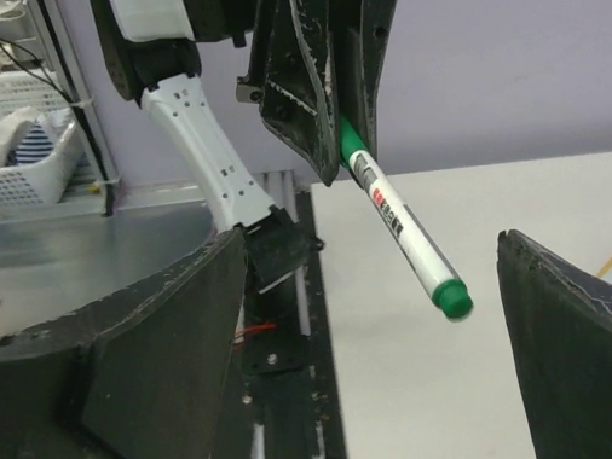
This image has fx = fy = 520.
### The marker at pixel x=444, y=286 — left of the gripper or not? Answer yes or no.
No

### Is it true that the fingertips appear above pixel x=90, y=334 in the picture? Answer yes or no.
Yes

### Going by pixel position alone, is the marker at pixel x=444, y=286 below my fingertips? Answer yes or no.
Yes

